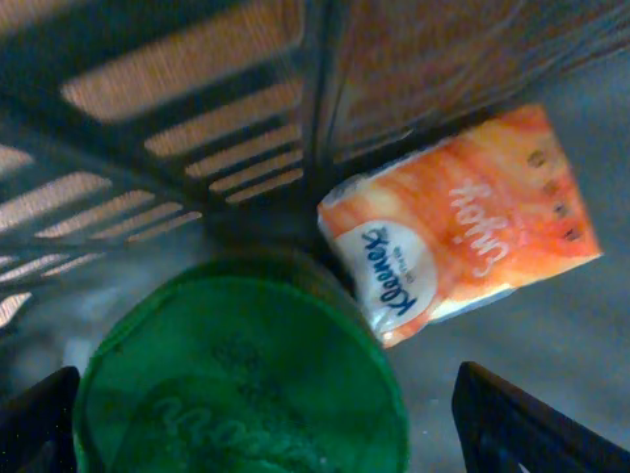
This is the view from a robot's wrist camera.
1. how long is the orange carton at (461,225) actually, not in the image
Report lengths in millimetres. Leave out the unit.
73
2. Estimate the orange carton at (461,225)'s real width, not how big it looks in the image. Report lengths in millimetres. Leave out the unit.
51
